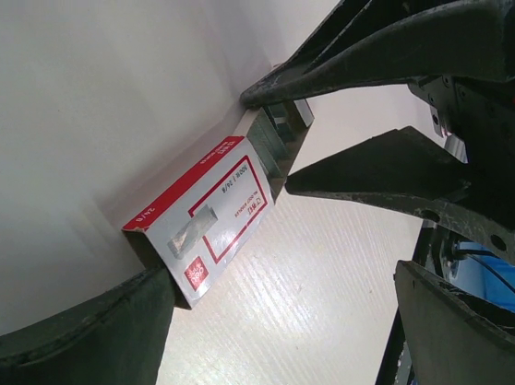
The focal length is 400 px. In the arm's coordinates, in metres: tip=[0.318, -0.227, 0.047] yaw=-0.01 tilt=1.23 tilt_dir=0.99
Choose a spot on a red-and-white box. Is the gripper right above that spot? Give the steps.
Red-and-white box: at (201, 218)
Spot straight below the gripper: (226, 267)
Error right in the picture ≈ -0.015 m
Error up in the picture ≈ 0.020 m
Picture right, in the arm's axes = (cos(yaw), sin(yaw)) = (cos(-0.01), sin(-0.01)) = (1.000, -0.010)
Picture up, in the arm's axes = (-sin(yaw), cos(yaw)) = (0.010, 1.000)
Move = error right · picture right + error up · picture up = -0.015 · (1.000, -0.010) + 0.020 · (0.010, 1.000) = (-0.015, 0.020) m
Goal = tip + move = (0.318, -0.227) + (-0.015, 0.020) = (0.303, -0.207) m
Distance to move = √((-0.015)² + 0.020²) = 0.025 m
Lined up (within 0.02 m)? 0.025 ≥ 0.02, so no
